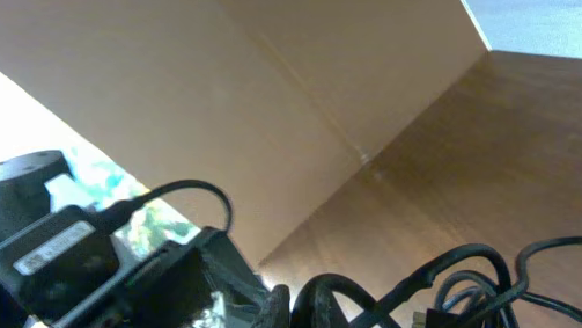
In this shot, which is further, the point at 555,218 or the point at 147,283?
the point at 555,218

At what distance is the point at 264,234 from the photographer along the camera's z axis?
953 millimetres

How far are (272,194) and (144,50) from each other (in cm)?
42.3

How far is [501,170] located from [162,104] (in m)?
0.680

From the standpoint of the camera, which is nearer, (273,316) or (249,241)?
(273,316)

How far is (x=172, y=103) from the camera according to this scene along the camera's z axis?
81.1 centimetres

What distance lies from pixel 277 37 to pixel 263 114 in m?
0.169

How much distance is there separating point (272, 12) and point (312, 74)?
0.159m

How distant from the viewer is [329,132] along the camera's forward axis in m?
0.908

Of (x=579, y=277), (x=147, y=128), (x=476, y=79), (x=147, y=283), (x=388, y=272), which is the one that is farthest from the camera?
(x=476, y=79)

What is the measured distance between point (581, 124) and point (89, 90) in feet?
2.988

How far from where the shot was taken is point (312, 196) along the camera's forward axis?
95.0 cm

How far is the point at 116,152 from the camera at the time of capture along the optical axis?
815mm

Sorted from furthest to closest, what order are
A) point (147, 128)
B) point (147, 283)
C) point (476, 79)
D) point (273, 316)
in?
point (476, 79) > point (147, 128) > point (147, 283) > point (273, 316)

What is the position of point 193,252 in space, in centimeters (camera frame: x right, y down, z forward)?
(-6.0, 5.4, 23.3)

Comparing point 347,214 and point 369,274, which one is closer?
point 369,274

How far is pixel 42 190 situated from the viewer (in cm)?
23.9

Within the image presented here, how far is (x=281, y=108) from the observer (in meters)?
0.865

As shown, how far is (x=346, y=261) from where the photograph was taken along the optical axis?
76.0 centimetres

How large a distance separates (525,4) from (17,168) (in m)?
0.863

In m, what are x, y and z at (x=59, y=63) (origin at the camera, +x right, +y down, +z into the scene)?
(-0.449, -0.196, 0.745)

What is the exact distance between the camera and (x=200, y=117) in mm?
831

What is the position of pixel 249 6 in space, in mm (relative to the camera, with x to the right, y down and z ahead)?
(-85, -326, 785)
